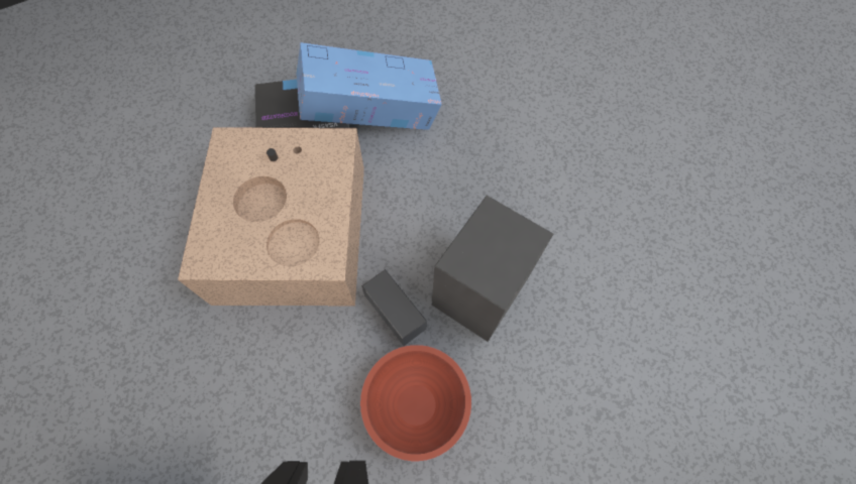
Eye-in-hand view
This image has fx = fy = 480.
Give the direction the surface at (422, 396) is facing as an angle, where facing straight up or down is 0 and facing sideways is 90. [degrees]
0 deg.
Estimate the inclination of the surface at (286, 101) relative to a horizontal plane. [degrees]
0 deg.
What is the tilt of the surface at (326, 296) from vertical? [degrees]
0 deg.
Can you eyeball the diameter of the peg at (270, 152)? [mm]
8 millimetres.
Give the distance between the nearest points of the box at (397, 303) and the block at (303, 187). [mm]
8 millimetres.
